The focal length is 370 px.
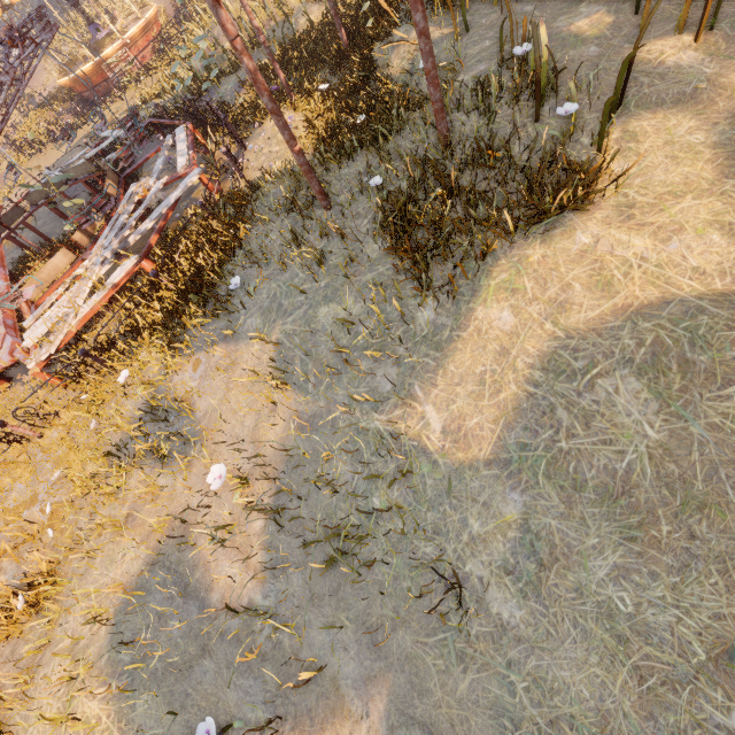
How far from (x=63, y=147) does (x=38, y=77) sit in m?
25.9

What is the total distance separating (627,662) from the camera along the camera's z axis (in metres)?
2.58

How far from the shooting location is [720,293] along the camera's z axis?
11.1ft

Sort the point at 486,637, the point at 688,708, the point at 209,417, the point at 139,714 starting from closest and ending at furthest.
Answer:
the point at 688,708
the point at 486,637
the point at 139,714
the point at 209,417

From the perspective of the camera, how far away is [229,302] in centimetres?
633

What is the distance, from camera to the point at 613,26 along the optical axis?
5.79 metres

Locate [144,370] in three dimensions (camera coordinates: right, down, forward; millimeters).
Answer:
(-4164, 54, 6852)

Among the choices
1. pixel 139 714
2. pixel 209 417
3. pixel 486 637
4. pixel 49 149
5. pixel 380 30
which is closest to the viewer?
pixel 486 637

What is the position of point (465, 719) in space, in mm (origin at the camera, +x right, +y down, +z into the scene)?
(763, 2737, 2857)

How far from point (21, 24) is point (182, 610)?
434 inches

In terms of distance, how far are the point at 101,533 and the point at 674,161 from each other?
889cm

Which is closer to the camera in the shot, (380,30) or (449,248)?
(449,248)

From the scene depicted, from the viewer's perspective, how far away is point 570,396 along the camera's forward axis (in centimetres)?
351

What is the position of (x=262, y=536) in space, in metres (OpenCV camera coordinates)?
(-1.28, 2.06, 4.48)

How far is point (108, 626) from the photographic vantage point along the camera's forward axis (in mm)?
4574

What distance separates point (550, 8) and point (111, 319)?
10.5m

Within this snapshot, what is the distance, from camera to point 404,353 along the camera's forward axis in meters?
4.46

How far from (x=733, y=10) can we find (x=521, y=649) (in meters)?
8.35

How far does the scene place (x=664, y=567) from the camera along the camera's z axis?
271 cm

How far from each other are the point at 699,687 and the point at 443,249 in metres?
4.20

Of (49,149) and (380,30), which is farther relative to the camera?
(49,149)

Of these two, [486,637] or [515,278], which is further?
[515,278]

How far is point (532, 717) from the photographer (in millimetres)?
2684
